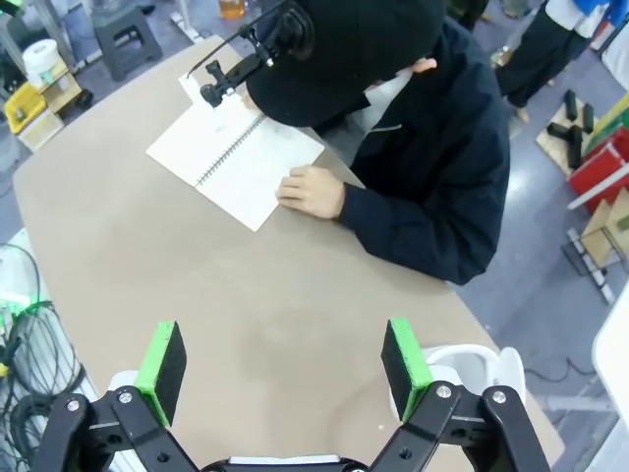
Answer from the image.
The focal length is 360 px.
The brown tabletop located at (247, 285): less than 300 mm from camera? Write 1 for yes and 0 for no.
0
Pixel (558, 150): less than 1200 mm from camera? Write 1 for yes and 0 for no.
0
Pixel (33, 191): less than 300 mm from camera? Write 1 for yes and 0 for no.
0
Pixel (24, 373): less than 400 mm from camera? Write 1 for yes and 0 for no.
0
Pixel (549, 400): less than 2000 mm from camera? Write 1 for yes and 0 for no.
1
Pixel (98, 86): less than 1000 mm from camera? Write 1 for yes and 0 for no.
0
